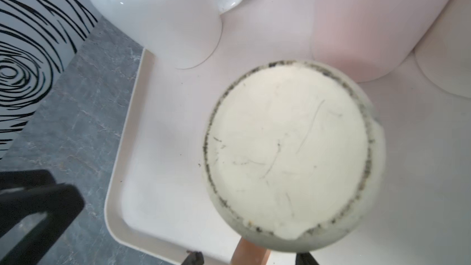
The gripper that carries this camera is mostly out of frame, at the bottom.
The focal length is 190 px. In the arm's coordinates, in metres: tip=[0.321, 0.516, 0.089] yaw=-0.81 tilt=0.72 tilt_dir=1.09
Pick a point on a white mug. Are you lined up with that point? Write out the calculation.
White mug: at (170, 18)
Going straight down, the gripper lands at: (254, 251)
Offset right in the image ≈ -0.065 m
Offset up in the image ≈ 0.160 m
Image right, in the arm's axes = (cos(yaw), sin(yaw)) = (cos(-0.81), sin(-0.81)) = (0.689, -0.724)
Image up, in the arm's axes = (-sin(yaw), cos(yaw)) = (0.724, 0.689)
Move = offset right · image right + offset up · image up = -0.065 · (0.689, -0.724) + 0.160 · (0.724, 0.689) = (0.071, 0.157) m
Target = tip + move = (0.321, 0.516) + (0.071, 0.157) = (0.392, 0.673) m
Distance to move = √(0.071² + 0.157²) = 0.172 m
Lined up (within 0.02 m)? 0.172 ≥ 0.02, so no
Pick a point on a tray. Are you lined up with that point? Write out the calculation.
Tray: at (429, 262)
Going straight down, the gripper lands at: (254, 251)
Offset right in the image ≈ 0.111 m
Offset up in the image ≈ -0.014 m
Image right, in the arm's axes = (cos(yaw), sin(yaw)) = (cos(-0.81), sin(-0.81)) = (0.689, -0.724)
Image up, in the arm's axes = (-sin(yaw), cos(yaw)) = (0.724, 0.689)
Move = offset right · image right + offset up · image up = 0.111 · (0.689, -0.724) + (-0.014) · (0.724, 0.689) = (0.066, -0.090) m
Target = tip + move = (0.321, 0.516) + (0.066, -0.090) = (0.387, 0.426) m
Distance to move = √(0.066² + (-0.090)²) = 0.112 m
Lined up (within 0.02 m)? 0.112 ≥ 0.02, so no
